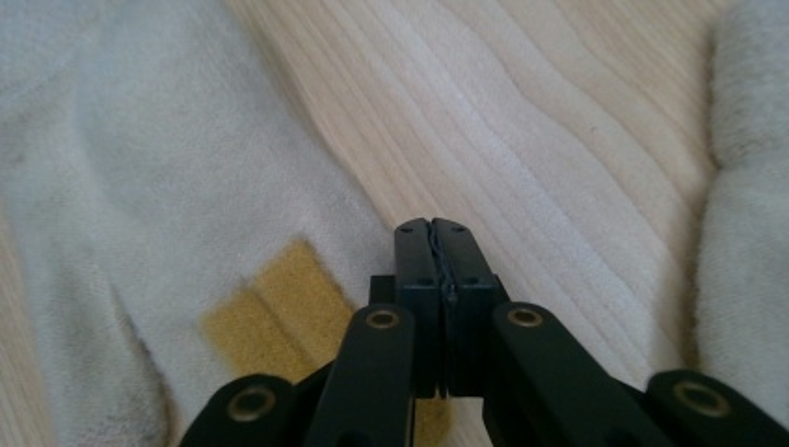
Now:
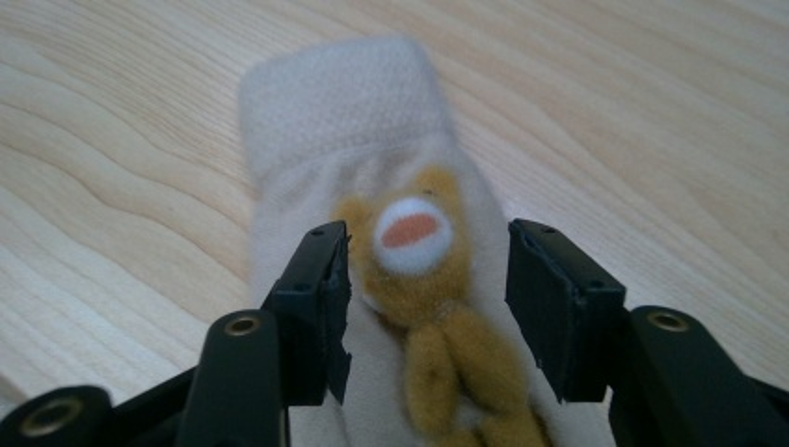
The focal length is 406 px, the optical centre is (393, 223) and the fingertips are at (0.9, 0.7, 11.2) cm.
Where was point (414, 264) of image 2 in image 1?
out of view
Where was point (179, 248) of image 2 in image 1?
[598, 178]
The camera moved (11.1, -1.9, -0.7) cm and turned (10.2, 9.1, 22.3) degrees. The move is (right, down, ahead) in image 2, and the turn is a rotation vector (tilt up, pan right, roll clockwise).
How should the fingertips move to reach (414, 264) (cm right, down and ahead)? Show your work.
Match in image 1: out of view, so can't triangulate
Depth by eye: about 11.9 cm
Right of the camera = (x - centre x) * depth / focal length = (414 - 393) * 11.9 / 406 = 0.6 cm
Down from the camera = (y - centre y) * depth / focal length = (264 - 223) * 11.9 / 406 = 1.2 cm
Offset = (right, down, depth) - fingertips = (0.6, 1.2, 11.9) - (0.9, 0.7, 11.2) = (-0.3, 0.5, 0.7) cm
If I closed now, would that point be between the fingertips? yes
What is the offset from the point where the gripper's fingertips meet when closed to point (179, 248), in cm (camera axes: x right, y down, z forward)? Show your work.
Match in image 1: (598, 178)
Lens distortion: small
Corrected for the turn = (598, 178) rotated by (-10.2, -9.1, -22.3) degrees = (505, 192)
Disparity in x = 505 - 179 = 326 px
Pixels from centre = 505 - 393 = 112 px
Depth = (focal length * move right - pixels from centre * move ahead) / disparity = (406 * 11.1 - 112 * (-0.7)) / 326 = (4506.6 - (-78.4)) / 326 = 4585 / 326 = 14.1 cm
Right of the camera = (x - centre x) * depth / focal length = (179 - 393) * 14.1 / 406 = -7.4 cm
Down from the camera = (y - centre y) * depth / focal length = (248 - 223) * 14.1 / 406 = 0.9 cm
Offset = (right, down, depth) - fingertips = (-7.4, 0.9, 14.1) - (0.9, 0.7, 11.2) = (-8.3, 0.2, 2.9) cm
If I closed now, would that point be between the fingertips? no
